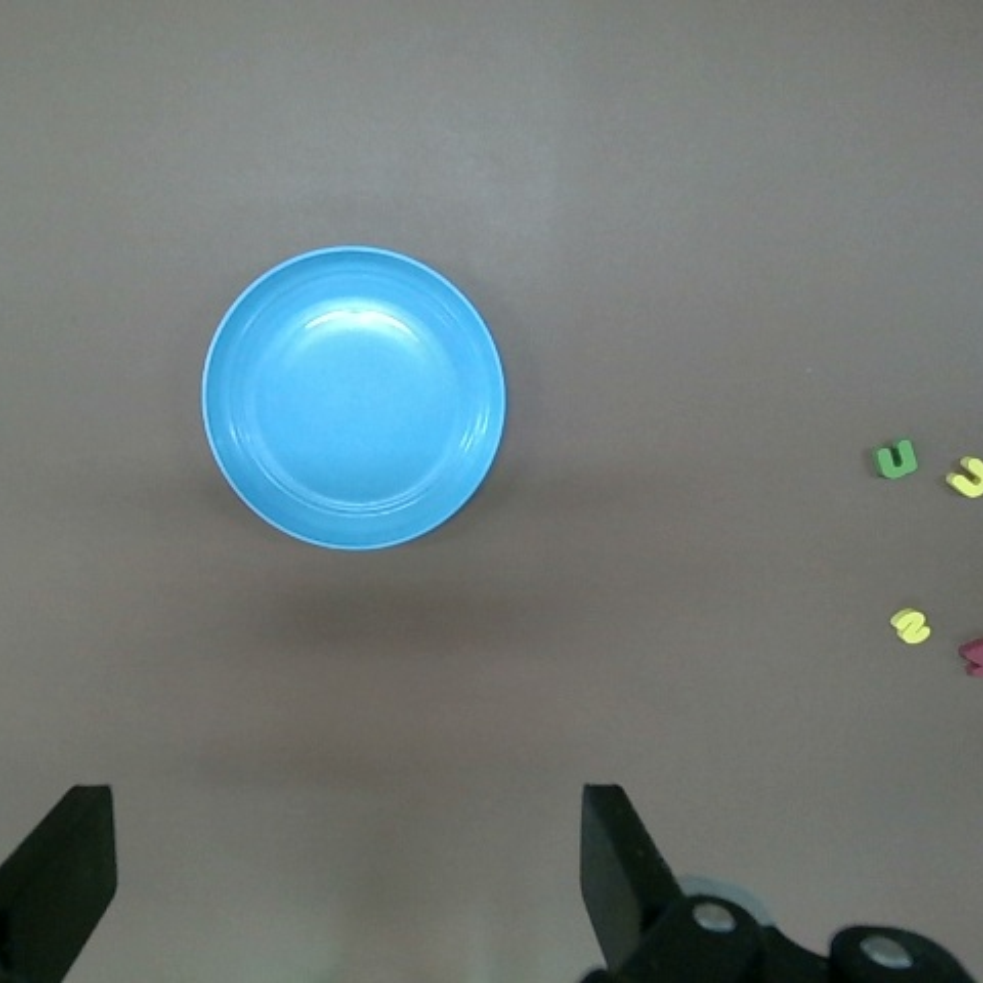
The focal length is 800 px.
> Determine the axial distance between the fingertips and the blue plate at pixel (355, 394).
0.382 meters
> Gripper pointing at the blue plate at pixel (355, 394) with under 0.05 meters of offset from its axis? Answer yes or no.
No
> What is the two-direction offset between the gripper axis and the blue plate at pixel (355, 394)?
0.020 meters to the left / 0.101 meters up
